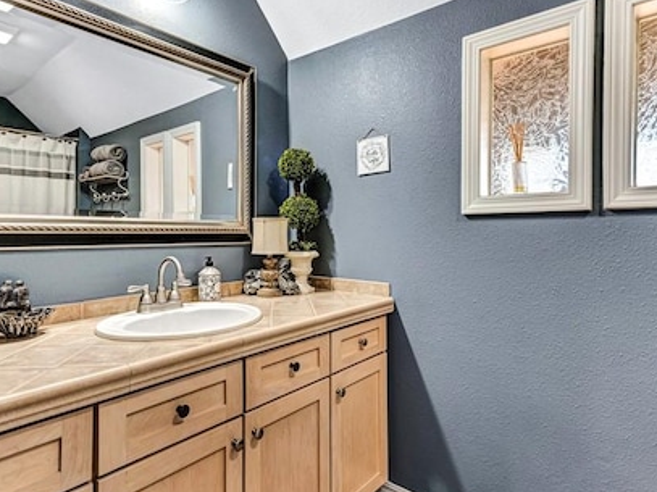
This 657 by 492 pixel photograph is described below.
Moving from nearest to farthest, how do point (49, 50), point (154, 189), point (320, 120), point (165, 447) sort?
point (165, 447), point (49, 50), point (154, 189), point (320, 120)

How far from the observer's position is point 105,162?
56.6 inches

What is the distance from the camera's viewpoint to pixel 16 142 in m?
1.22

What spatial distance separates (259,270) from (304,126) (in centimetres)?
80

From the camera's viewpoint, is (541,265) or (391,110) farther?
(391,110)

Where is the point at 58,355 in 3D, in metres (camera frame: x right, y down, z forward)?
(-0.67, 0.27, 0.95)

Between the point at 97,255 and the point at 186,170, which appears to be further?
the point at 186,170

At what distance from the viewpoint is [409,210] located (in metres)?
1.78

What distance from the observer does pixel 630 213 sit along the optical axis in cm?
133

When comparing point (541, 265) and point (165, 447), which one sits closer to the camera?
point (165, 447)

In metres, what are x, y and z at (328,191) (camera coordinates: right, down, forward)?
(-0.01, -0.28, 2.04)

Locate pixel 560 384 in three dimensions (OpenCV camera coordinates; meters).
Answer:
(0.80, 0.48, 1.46)

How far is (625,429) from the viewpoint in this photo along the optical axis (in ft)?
4.45

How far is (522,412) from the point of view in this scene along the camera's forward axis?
5.04 ft

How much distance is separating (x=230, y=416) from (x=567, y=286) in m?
1.19

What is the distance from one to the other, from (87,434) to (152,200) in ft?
3.17

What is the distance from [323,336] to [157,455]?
654mm

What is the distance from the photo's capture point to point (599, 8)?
136 cm

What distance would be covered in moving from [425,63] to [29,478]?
186cm

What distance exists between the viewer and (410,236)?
70.2 inches

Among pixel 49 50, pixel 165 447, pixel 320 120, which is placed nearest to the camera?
pixel 165 447

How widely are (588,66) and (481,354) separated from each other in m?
1.07

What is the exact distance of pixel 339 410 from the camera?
154 cm
